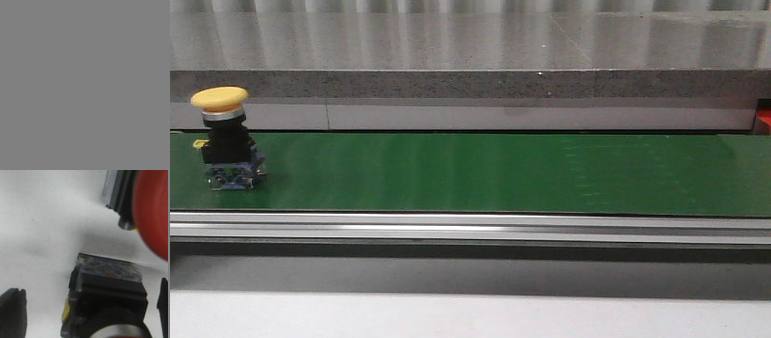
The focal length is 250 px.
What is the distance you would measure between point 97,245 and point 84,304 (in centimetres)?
4.3

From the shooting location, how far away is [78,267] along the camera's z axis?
13.2 centimetres

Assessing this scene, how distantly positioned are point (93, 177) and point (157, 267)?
0.220 feet

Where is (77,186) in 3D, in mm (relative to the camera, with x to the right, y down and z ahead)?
(-4, -35, 134)

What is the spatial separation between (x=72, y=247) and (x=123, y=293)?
43 millimetres

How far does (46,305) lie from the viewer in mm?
159

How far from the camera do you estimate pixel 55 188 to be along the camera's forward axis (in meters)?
0.133

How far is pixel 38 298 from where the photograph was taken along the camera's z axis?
157mm

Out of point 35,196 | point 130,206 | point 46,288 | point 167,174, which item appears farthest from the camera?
point 46,288

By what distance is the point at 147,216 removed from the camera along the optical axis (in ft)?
0.205

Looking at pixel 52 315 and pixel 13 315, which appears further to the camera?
pixel 52 315

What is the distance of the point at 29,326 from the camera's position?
6.46 inches

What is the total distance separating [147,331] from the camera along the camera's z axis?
99 millimetres

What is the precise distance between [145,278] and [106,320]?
0.068m

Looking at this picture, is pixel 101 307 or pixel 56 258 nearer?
pixel 101 307

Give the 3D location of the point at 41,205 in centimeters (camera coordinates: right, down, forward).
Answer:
(-2.3, -2.6, 13.6)

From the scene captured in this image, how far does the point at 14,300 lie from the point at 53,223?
50mm

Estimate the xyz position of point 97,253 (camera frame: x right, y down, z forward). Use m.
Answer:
(0.008, 0.000, 0.149)

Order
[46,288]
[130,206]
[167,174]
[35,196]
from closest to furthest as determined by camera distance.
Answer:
[167,174] → [130,206] → [35,196] → [46,288]

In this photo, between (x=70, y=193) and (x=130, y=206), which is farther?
(x=70, y=193)

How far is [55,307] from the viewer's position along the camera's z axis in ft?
0.526

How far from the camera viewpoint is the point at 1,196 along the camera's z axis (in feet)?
0.436

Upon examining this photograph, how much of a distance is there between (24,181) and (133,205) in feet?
0.270
